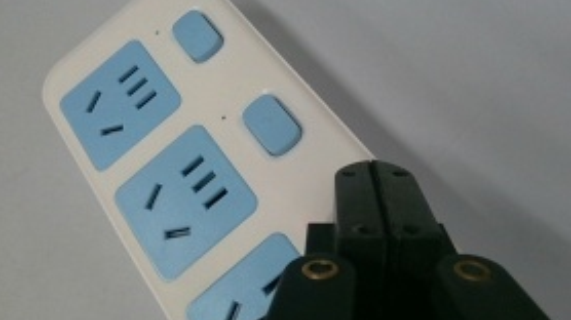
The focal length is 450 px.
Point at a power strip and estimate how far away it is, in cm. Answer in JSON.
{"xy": [167, 165], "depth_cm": 13.0}
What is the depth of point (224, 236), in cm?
12.0
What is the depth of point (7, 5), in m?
0.21
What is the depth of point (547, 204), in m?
0.13
